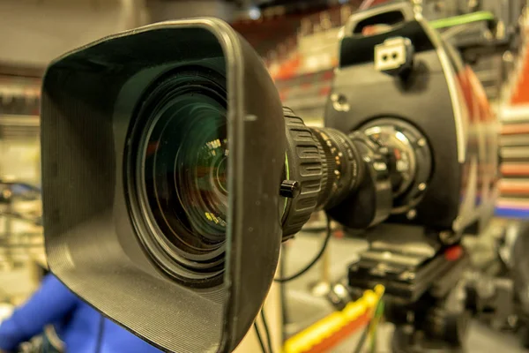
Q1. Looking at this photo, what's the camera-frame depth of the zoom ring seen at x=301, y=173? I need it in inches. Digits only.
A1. 11.2

